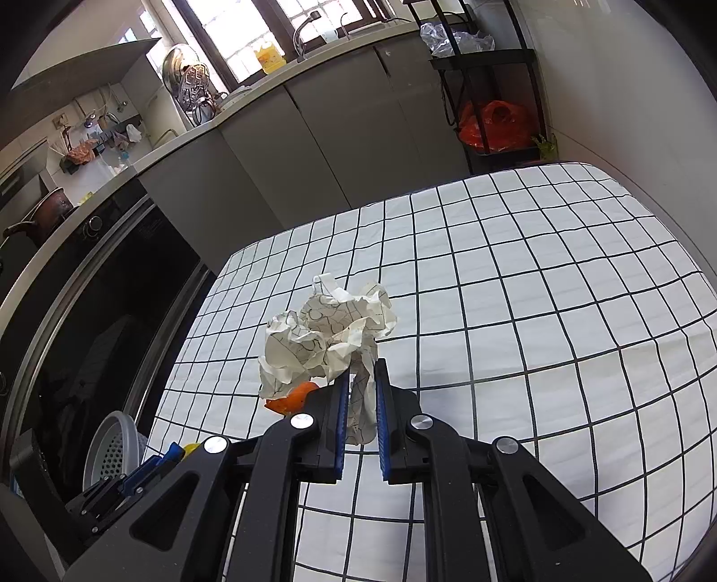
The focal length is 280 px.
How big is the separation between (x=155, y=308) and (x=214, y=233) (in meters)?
0.368

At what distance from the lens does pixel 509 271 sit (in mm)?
222

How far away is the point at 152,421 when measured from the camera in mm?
514

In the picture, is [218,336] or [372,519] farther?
[218,336]

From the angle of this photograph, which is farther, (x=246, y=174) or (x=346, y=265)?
(x=246, y=174)

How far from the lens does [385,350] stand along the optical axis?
22.4 centimetres

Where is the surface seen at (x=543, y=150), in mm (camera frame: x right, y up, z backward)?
(473, 401, -509)

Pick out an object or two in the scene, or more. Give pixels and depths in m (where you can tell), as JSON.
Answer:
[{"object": "peel", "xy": [294, 399]}, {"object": "crumpled white paper ball", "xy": [327, 336], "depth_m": 0.108}, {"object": "bin", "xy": [112, 443]}]

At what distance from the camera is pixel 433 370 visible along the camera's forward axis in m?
0.196

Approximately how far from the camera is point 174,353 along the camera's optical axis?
25.37 inches

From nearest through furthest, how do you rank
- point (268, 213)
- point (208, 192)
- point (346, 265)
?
point (346, 265) < point (208, 192) < point (268, 213)

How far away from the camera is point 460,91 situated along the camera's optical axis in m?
0.696

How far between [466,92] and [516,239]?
0.847 metres

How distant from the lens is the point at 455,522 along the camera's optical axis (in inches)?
1.61

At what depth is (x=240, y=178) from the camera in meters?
1.012

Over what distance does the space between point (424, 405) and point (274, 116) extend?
1.122m

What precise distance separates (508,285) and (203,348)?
0.386 meters

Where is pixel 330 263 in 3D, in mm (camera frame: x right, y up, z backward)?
(-37, 54, -344)
